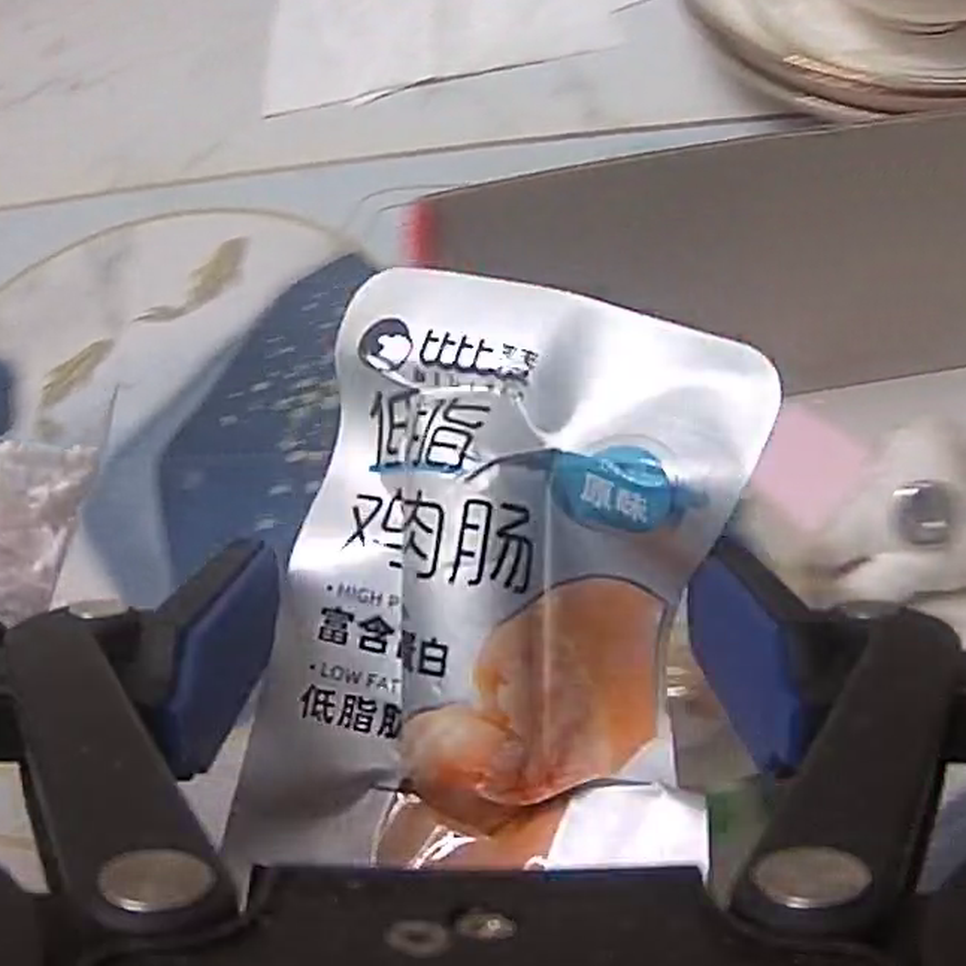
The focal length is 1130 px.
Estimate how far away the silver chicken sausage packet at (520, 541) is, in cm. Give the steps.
Actual size ≈ 7.1 cm
Endpoints: (459, 822), (574, 294)
Size in the image = √((574 − 459)² + (822 − 294)²) = 540 px
Distance = focal length × actual size ÷ size in the image = 1130 × 7.1 ÷ 540 = 14.9 cm
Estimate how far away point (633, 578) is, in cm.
13.7
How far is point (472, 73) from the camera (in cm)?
50.3
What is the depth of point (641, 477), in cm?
14.1
